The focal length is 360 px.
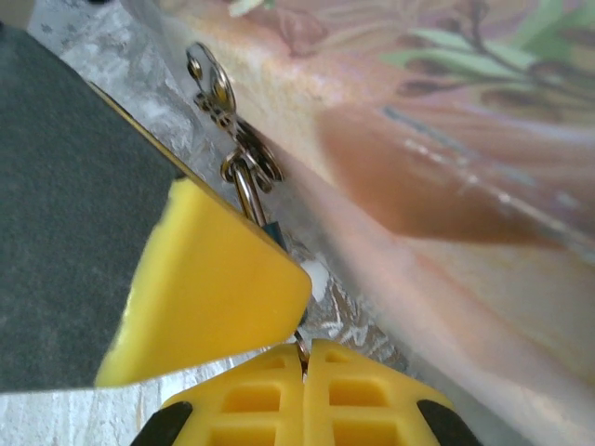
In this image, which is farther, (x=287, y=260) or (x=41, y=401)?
(x=41, y=401)

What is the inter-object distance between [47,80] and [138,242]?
28 mm

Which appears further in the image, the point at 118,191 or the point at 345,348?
the point at 345,348

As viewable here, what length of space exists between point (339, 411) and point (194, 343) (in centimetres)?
2.7

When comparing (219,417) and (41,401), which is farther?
(41,401)

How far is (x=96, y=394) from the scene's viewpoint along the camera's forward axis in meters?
0.198

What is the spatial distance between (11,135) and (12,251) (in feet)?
0.056

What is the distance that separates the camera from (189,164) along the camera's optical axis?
25.6cm

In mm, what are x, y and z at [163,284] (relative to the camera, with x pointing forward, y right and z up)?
(57, -21, -10)

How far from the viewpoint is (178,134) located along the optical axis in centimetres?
28.0

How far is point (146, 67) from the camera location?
35.5cm

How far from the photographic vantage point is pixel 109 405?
0.191 meters

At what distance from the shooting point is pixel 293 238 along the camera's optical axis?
0.191 meters

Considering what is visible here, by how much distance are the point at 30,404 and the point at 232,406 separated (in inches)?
8.54

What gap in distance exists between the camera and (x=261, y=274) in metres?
0.069

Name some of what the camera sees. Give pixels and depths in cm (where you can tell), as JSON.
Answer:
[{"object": "pink box", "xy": [446, 186]}, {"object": "thin key", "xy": [300, 339]}, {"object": "padlock", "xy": [247, 190], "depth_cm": 10.9}]

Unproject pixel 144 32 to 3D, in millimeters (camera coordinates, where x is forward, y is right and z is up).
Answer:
(398, -171, 212)

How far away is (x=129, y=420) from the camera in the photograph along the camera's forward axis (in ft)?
0.596
